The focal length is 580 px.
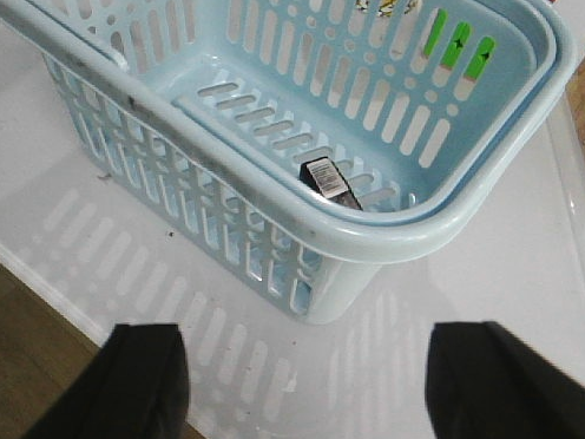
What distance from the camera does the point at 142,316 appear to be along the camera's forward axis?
40.9 cm

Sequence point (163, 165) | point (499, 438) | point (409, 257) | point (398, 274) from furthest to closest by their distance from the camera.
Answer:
1. point (398, 274)
2. point (163, 165)
3. point (409, 257)
4. point (499, 438)

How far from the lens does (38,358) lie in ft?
3.794

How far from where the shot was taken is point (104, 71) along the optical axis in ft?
0.924

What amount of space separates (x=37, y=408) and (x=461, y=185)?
1072 millimetres

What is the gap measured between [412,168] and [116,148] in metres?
0.237

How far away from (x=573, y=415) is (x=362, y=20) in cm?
39.0

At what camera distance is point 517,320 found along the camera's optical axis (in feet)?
1.459

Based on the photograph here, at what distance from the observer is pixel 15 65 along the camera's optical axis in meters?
0.518

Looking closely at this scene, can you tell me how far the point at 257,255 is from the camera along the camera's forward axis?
0.377 metres

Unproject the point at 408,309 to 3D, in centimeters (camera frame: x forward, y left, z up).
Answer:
(43.8, -8.7, -6.8)

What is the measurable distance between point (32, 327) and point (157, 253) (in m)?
0.883

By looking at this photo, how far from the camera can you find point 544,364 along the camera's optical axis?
9.4 cm

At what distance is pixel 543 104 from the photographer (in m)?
0.305

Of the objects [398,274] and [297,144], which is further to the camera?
[297,144]

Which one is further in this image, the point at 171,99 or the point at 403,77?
the point at 171,99

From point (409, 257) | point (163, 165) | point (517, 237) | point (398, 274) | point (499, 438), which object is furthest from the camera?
point (517, 237)

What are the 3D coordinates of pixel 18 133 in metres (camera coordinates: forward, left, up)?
(0.479, 0.225, 0.070)

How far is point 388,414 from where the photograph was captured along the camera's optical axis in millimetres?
395

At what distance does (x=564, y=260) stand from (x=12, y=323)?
3.518 feet

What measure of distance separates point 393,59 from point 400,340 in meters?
0.206

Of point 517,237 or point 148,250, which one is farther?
point 517,237

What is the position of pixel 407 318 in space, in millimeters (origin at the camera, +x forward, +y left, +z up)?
(434, -86, -73)
